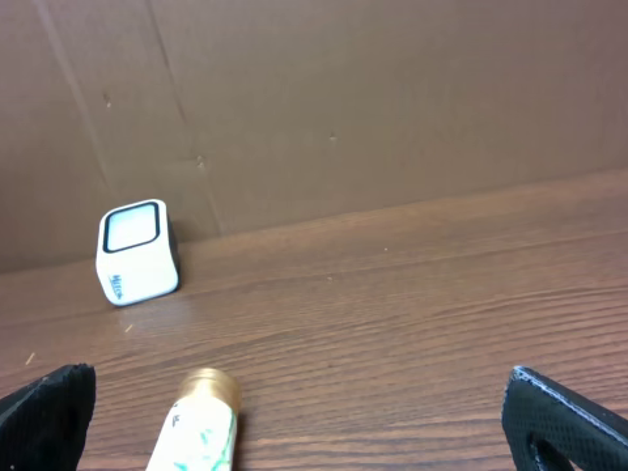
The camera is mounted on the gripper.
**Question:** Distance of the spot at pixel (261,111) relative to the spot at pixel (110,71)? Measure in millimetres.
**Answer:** 211 mm

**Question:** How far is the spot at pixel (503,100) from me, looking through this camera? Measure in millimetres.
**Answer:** 582 mm

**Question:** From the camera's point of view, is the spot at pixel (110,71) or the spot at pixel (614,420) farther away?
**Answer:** the spot at pixel (110,71)

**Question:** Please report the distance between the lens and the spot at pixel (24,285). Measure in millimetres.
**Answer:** 632 mm

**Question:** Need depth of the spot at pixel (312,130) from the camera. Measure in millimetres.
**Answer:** 597 mm

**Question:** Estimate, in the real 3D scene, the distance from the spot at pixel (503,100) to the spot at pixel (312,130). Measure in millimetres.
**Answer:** 261 mm

